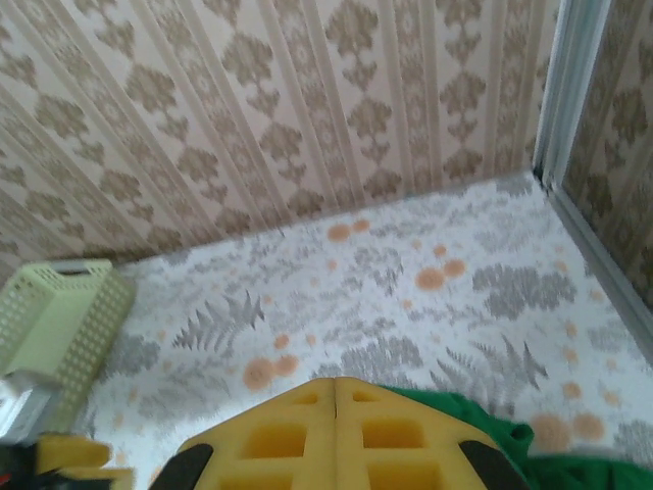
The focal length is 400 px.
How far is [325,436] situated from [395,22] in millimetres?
547

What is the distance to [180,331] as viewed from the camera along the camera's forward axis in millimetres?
642

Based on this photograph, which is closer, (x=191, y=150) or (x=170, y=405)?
(x=170, y=405)

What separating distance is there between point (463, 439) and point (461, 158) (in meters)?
0.67

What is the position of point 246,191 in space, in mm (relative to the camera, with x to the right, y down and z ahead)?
(-144, -92, 692)

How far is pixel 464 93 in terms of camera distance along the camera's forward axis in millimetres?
588

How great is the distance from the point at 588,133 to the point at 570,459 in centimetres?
44.1

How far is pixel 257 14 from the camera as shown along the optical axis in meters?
0.48

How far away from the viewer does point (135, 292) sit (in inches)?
27.92

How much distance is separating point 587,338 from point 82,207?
793 mm

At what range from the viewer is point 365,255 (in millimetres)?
645

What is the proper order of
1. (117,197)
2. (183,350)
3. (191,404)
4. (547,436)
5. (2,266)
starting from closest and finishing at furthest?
1. (547,436)
2. (191,404)
3. (183,350)
4. (117,197)
5. (2,266)

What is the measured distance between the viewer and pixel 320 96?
572 millimetres

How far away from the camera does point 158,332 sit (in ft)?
2.13

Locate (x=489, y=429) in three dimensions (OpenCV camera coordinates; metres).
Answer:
(0.168, 0.194, 0.415)

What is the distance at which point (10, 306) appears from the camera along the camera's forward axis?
68.7cm

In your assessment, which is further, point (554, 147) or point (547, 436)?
point (554, 147)
